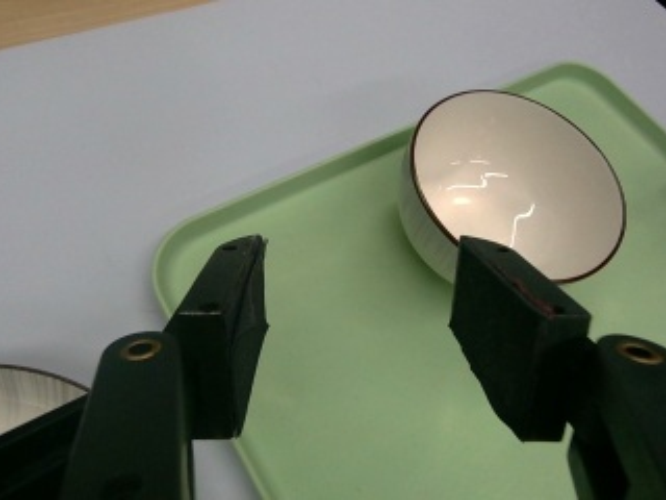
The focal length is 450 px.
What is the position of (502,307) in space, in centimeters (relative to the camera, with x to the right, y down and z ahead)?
(3.2, 1.1, 8.7)

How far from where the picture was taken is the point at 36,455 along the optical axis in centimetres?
6.4

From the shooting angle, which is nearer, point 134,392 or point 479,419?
point 134,392

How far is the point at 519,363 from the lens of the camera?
0.270 feet

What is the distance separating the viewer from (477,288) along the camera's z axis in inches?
3.78

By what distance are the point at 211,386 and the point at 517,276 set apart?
6.1cm

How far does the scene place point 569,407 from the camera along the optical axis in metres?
0.079

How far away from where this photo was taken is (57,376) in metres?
0.229

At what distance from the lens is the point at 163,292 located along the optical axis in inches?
10.89

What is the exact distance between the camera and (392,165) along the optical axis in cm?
36.3

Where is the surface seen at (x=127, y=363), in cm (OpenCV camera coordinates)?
(-3.1, 1.7, 6.7)

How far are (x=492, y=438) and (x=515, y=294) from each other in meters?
0.249

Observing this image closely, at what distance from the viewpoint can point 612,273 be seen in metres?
0.360

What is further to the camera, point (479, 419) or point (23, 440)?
point (479, 419)

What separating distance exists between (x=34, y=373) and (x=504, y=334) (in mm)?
237

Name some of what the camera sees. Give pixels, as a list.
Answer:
- bowl [508,176]
- tray [344,376]

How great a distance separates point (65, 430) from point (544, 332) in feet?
0.255
